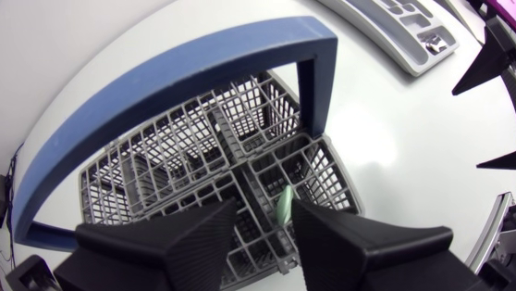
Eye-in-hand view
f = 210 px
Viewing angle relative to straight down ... 23 degrees
